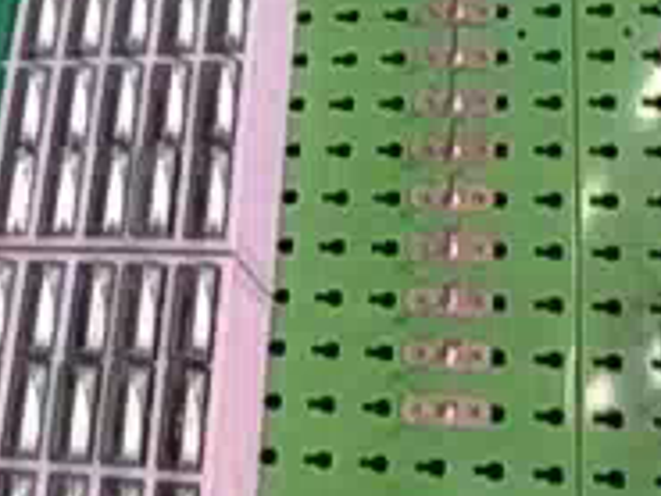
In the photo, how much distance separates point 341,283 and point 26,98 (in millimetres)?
323

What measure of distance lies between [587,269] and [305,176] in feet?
0.919

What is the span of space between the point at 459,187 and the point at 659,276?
0.645ft

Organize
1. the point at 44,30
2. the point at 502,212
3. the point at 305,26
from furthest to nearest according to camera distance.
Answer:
the point at 305,26 → the point at 502,212 → the point at 44,30

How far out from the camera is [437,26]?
799 mm

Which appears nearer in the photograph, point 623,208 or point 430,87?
point 623,208

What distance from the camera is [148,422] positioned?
0.554 metres

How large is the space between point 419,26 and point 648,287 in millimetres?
341

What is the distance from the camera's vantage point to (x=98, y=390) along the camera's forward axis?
1.847 ft

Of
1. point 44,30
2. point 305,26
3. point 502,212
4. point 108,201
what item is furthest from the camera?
point 305,26

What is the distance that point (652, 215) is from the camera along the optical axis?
716mm

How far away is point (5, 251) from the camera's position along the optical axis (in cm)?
61.3

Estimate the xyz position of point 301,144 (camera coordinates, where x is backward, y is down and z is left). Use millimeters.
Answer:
(-779, -102, 29)

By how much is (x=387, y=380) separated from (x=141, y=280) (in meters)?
0.247

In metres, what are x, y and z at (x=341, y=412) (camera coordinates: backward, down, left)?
(-0.696, 0.150, -0.009)

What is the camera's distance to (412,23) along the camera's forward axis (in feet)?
2.641

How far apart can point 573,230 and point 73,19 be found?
1.587 ft

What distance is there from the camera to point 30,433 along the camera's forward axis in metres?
0.561

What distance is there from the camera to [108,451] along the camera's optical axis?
55.0 centimetres

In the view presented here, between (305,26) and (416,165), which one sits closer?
(416,165)

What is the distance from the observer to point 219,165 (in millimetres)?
608

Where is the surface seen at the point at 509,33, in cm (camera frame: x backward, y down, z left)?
(-78.8, -21.2, -17.7)
